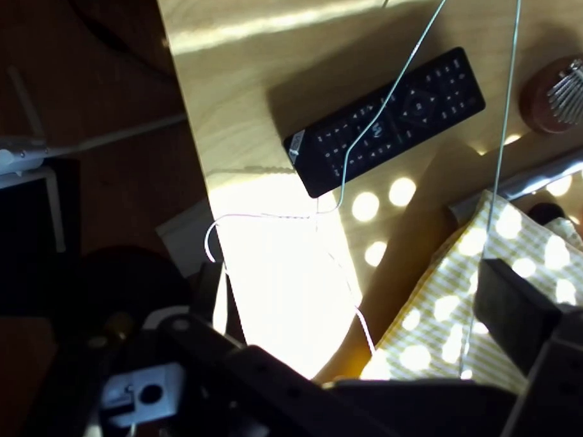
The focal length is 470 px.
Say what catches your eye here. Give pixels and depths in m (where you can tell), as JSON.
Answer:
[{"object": "table", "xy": [236, 102], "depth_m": 0.383}, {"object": "remote", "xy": [415, 108], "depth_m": 0.374}, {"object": "cloth", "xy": [568, 275], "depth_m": 0.408}, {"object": "hanger", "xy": [344, 181]}]

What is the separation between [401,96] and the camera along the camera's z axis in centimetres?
37.1

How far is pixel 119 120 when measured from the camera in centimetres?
106.6

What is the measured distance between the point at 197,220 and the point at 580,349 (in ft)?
3.563

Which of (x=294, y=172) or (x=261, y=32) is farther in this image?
(x=294, y=172)

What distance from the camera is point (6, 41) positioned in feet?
3.281

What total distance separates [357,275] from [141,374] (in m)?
0.329

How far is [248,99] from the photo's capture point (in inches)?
15.12

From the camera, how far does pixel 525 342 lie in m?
0.135

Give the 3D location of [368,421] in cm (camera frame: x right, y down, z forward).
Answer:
(1.2, 3.2, 7.5)

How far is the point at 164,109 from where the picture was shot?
1073mm

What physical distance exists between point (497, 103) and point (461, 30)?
0.069 metres

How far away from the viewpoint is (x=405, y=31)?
0.387 metres

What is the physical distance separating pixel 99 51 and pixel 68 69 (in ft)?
0.261

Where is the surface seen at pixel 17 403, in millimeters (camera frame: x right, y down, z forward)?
(-738, 500, 1220)

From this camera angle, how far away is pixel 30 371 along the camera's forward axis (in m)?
1.203

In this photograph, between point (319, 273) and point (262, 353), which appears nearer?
point (262, 353)

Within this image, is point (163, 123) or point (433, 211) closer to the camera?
point (433, 211)
